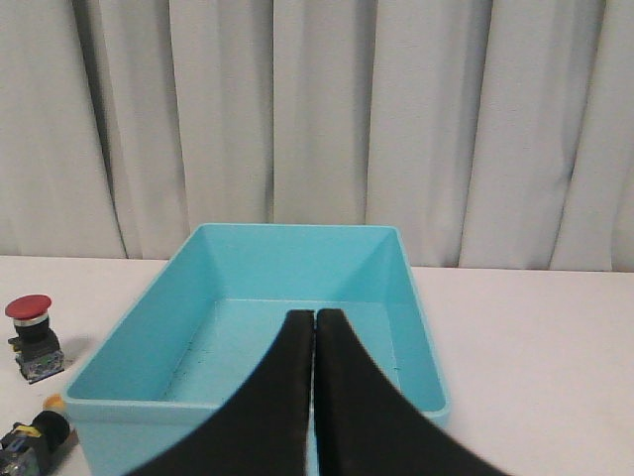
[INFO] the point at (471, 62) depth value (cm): 57.9
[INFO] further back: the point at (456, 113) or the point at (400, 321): point at (456, 113)
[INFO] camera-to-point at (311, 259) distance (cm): 58.2
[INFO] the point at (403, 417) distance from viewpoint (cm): 7.0
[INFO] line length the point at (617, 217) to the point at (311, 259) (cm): 40.9
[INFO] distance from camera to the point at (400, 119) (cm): 59.6
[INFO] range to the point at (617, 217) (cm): 64.6
